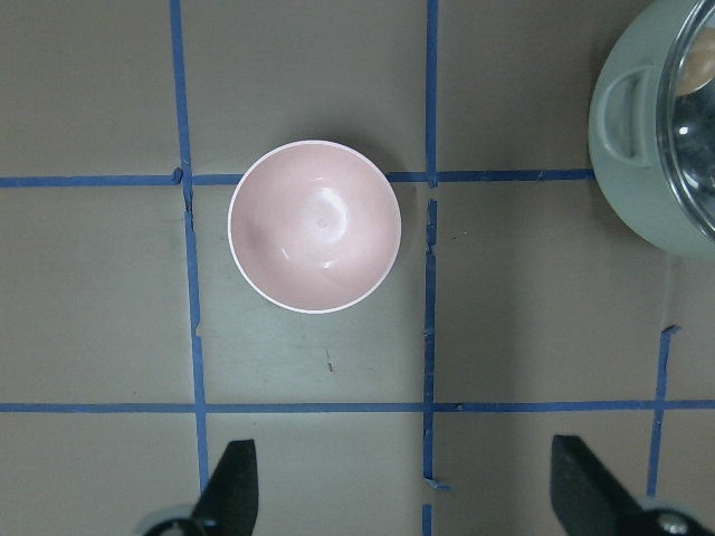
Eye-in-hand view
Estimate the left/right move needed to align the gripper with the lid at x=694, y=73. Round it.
26 centimetres right

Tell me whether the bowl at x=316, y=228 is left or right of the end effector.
left

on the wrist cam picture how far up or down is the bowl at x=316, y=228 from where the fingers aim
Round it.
6 centimetres up

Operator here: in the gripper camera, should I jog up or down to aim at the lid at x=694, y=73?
up

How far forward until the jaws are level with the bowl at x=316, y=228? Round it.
35 centimetres

